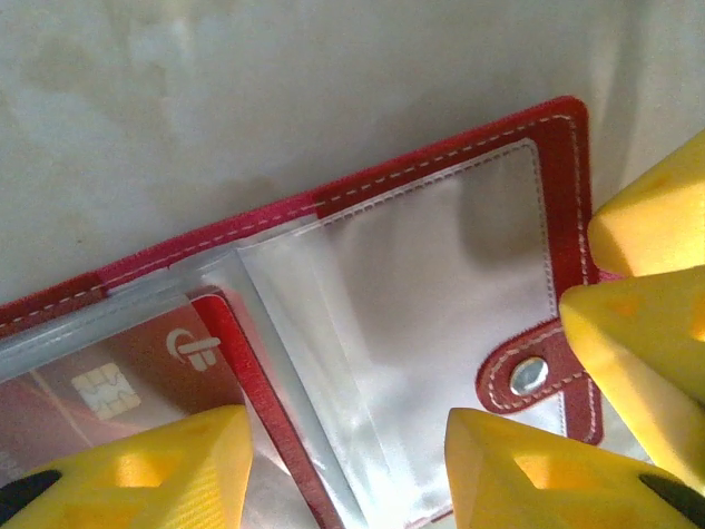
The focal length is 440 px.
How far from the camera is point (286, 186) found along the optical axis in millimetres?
88

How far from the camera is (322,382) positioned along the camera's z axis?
0.339ft

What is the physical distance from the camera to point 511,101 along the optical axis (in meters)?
0.095

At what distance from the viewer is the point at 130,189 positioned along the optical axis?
8.1 cm

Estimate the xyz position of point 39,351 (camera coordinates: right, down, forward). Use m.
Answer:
(-0.059, 0.016, 0.080)

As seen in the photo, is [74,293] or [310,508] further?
[310,508]

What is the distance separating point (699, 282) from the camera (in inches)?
2.53

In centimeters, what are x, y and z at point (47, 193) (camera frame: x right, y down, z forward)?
(-5.5, -1.3, 7.7)

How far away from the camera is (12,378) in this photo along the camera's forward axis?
0.080 m

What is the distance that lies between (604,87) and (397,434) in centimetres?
9.7

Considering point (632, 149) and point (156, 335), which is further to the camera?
point (632, 149)

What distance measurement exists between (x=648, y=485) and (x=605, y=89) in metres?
0.082

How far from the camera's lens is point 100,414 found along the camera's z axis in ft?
0.280

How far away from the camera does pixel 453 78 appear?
8.9 centimetres

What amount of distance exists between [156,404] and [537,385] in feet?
0.323

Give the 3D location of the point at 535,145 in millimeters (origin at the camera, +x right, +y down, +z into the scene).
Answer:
(41, -27, 98)

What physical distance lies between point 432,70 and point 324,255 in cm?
4.4

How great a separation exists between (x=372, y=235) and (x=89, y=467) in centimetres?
6.6

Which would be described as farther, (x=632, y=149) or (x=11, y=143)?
(x=632, y=149)

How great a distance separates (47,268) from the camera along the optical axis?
81 mm
